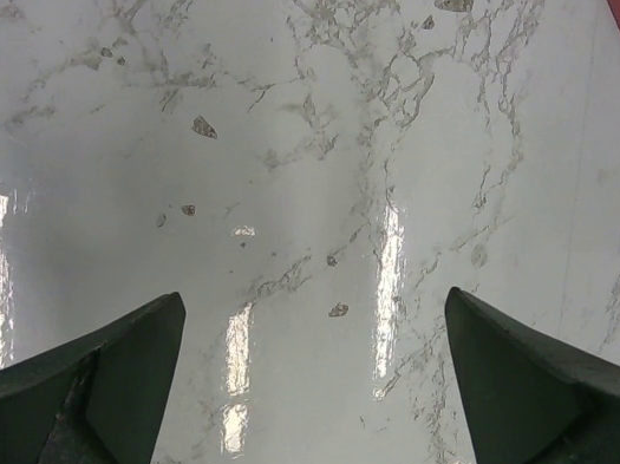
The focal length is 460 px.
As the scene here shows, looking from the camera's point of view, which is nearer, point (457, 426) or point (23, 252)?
point (23, 252)

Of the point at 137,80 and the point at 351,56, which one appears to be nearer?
the point at 137,80

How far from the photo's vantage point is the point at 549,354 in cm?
9.0

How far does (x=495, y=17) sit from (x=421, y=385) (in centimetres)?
20.5

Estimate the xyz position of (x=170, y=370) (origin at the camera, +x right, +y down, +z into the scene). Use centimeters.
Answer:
(-4.1, 4.1, 13.5)

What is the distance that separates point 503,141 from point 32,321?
0.805 feet

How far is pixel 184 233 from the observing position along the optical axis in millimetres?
190

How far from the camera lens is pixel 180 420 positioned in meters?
0.195

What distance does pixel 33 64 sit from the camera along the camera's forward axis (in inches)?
6.42

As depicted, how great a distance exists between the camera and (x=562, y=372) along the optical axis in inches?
3.19

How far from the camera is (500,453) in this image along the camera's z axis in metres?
0.103

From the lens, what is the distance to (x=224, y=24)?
0.190 metres

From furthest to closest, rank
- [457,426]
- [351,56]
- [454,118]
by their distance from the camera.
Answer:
[457,426], [454,118], [351,56]

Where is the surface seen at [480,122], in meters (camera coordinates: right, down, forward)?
(0.093, -0.060, 0.252)

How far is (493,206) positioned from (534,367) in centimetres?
19.0

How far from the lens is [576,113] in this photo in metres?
0.286

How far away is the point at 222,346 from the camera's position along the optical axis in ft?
0.658

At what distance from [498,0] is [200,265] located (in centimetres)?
21.1

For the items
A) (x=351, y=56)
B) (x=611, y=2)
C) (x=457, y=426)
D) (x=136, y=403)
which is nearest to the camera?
(x=136, y=403)

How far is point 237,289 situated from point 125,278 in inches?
1.81

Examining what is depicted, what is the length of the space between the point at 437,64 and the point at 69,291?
0.654 ft

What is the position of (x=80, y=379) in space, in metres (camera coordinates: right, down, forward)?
(-0.043, 0.027, 0.085)

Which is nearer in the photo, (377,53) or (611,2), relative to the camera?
(377,53)
